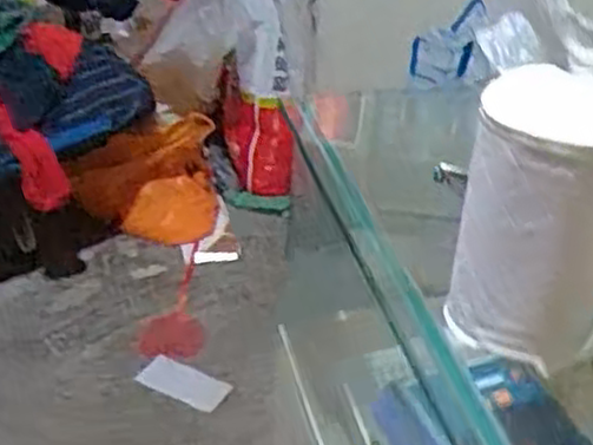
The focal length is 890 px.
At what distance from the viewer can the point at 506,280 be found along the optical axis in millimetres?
460

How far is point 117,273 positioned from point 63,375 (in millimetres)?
311

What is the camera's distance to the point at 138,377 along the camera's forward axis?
1640 mm

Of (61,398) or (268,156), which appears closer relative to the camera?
(61,398)

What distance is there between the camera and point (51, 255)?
1926 mm

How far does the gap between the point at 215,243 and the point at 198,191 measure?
21.0 centimetres

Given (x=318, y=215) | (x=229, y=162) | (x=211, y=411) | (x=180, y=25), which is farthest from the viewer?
(x=229, y=162)

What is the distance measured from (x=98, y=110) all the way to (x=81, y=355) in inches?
18.46

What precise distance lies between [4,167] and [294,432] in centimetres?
73.8

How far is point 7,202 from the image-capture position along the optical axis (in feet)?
5.756

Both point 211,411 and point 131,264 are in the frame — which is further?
point 131,264

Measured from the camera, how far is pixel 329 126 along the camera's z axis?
89.57 inches

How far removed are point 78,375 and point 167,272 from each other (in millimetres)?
355

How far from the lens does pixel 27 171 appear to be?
1652mm

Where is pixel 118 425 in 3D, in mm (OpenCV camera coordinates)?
(-312, 355, 1553)

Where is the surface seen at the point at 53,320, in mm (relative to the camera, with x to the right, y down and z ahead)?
(-478, 193, 1744)

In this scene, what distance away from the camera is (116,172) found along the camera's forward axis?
1775 mm

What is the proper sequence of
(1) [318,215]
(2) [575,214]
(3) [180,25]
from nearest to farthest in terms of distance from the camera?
1. (2) [575,214]
2. (3) [180,25]
3. (1) [318,215]

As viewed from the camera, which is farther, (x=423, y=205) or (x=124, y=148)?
(x=423, y=205)

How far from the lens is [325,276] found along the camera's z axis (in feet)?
6.028

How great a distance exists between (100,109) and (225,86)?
388 millimetres

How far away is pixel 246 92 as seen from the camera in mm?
2098

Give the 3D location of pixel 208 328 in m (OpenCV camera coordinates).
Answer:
(-0.174, 0.209, 1.749)
